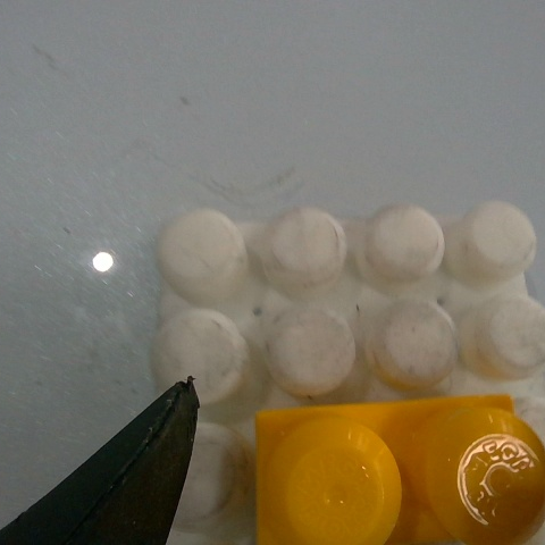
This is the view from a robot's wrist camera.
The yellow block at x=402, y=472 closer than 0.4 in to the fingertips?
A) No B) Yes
A) No
